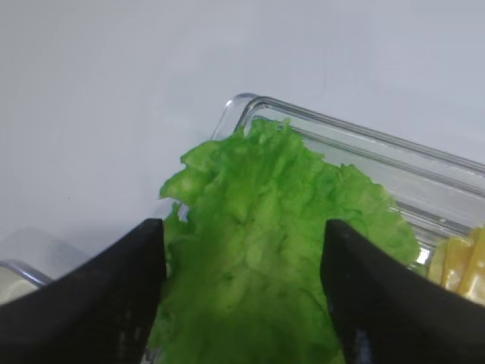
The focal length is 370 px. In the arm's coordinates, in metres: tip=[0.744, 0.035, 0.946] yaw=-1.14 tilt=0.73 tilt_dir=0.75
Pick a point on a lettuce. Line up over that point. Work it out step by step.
Lettuce: pixel (273, 251)
Where the gripper would land: (270, 257)
Error right in the image ~ 0.001 m
Error up in the image ~ 0.003 m
Image right, in the arm's axes = (cos(yaw), sin(yaw)) = (cos(-1.14), sin(-1.14)) = (0.418, -0.909)
Image up, in the arm's axes = (-sin(yaw), cos(yaw)) = (0.909, 0.418)
Move = error right * image right + error up * image up = 0.001 * (0.418, -0.909) + 0.003 * (0.909, 0.418) = (0.003, 0.000) m
New position = tip + move = (0.744, 0.035) + (0.003, 0.000) = (0.747, 0.035) m
Length of the move = sqrt(0.003**2 + 0.000**2) = 0.003 m
Lined up already (within 0.02 m)? 0.003 < 0.02, so yes
